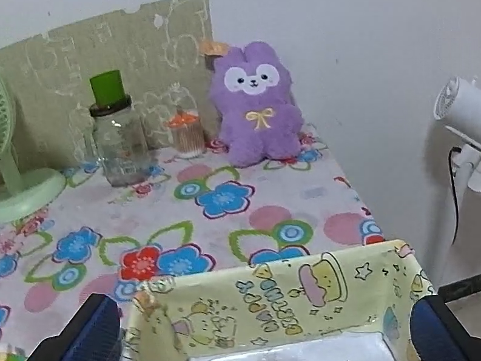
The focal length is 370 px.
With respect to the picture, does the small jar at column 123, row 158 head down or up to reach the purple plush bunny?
Up.
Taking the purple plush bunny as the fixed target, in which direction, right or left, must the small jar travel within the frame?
Right.
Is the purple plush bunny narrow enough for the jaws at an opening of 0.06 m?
No.
